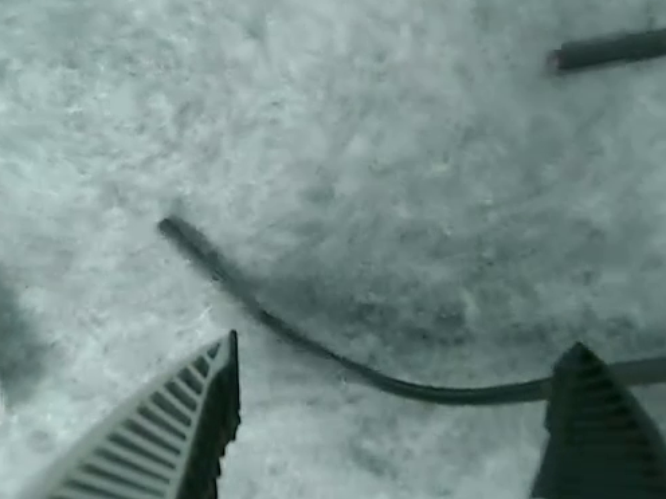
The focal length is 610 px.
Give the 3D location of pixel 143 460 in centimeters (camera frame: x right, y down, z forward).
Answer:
(-2.8, 3.1, 8.8)

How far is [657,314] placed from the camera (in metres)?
0.15

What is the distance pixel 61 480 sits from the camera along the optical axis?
0.08 meters

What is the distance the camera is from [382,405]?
0.15 m

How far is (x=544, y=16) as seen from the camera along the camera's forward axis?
140 millimetres

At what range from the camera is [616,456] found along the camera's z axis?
0.09 m

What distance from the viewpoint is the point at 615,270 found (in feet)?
0.50

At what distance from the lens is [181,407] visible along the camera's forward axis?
9.8 centimetres

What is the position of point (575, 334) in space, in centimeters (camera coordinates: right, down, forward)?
(6.0, 2.1, 15.7)

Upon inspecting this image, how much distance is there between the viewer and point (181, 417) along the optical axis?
0.316ft

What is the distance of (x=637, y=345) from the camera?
0.15m
